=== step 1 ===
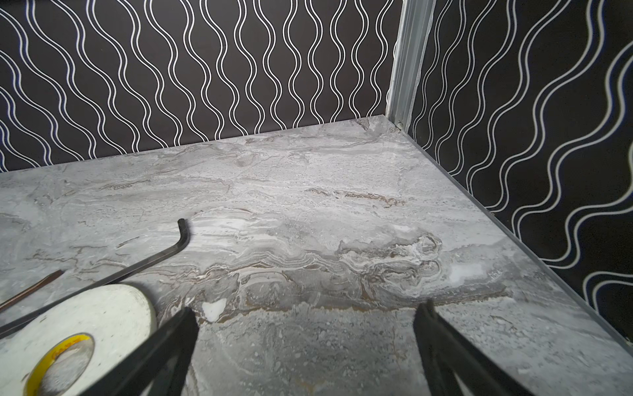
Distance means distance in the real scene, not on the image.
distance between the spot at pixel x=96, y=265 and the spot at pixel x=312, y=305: 23.3 centimetres
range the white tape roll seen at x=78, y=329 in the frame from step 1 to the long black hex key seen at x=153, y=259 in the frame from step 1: 6.8 centimetres
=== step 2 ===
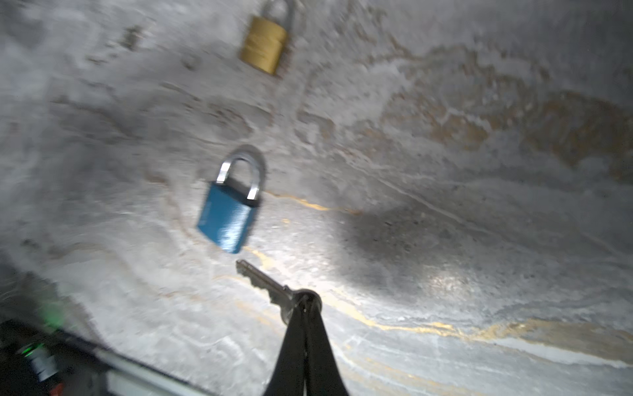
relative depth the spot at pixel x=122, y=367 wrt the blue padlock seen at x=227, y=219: 7.5 centimetres
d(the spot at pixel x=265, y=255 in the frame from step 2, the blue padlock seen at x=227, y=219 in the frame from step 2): 3.5 centimetres
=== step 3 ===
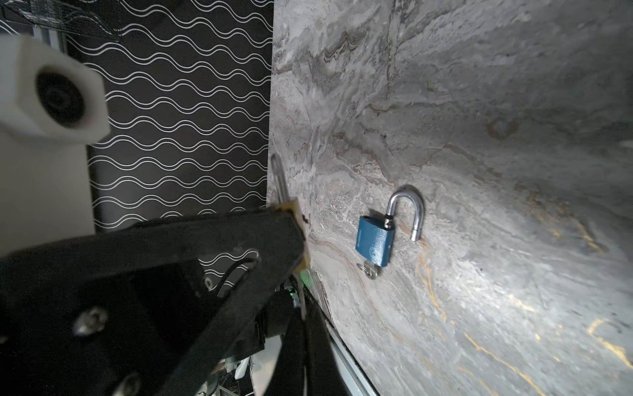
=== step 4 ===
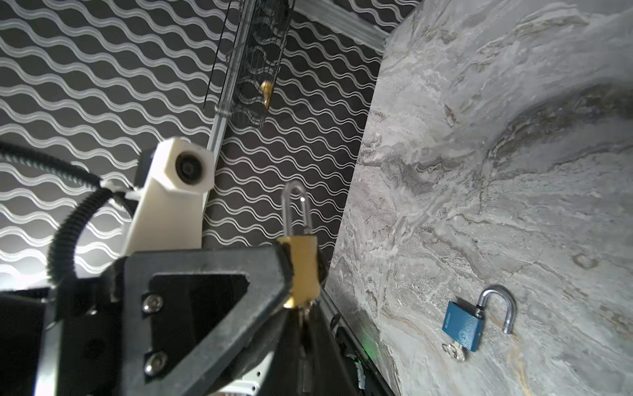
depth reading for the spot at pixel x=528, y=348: 20.5 centimetres
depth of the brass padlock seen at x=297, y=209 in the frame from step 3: 8.3 centimetres
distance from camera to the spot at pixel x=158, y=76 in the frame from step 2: 17.2 centimetres
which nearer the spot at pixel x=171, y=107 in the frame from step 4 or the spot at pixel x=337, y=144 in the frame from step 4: the spot at pixel x=171, y=107 in the frame from step 4
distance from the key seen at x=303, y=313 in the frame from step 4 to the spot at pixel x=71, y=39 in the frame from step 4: 77.7 centimetres
